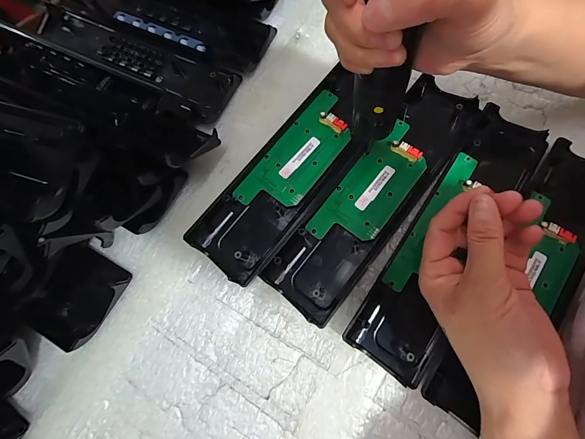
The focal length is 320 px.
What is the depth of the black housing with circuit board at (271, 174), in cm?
29.7
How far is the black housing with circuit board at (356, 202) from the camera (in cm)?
29.1
